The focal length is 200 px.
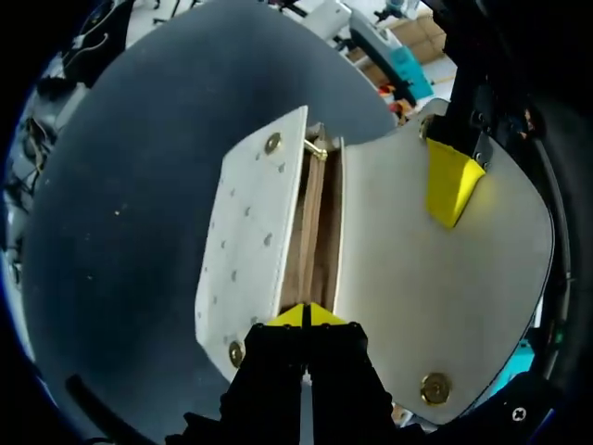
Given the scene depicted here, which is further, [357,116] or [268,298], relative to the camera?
[357,116]

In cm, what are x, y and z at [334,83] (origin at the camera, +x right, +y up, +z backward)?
(6.7, 35.2, -37.3)

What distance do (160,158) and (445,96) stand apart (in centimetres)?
342.2

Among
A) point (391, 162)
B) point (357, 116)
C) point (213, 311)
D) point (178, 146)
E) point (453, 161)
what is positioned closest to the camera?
point (453, 161)

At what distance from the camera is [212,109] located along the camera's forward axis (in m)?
0.20

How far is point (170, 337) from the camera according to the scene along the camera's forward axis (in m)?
0.15

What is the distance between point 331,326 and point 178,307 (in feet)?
0.56

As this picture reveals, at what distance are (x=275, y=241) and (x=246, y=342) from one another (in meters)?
0.06

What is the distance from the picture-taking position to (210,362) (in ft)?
0.57

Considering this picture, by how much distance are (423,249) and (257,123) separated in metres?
0.25

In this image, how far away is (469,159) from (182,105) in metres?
0.28

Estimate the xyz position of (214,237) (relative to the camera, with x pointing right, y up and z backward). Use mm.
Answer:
(-86, -7, -169)

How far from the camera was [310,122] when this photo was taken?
30.7cm

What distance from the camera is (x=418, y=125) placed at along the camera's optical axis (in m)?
0.10

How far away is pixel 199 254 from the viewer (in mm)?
185

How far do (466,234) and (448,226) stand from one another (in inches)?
0.43

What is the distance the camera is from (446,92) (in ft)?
5.93

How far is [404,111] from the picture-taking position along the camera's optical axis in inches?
97.79

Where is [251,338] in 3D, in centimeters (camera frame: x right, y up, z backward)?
(-2.3, -4.4, -7.0)

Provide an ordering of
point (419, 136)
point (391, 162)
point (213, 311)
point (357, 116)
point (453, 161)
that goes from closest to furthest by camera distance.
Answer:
point (453, 161) < point (419, 136) < point (391, 162) < point (213, 311) < point (357, 116)

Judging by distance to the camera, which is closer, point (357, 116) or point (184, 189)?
point (184, 189)

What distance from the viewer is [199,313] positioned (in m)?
0.16

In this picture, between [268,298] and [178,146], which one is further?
[178,146]
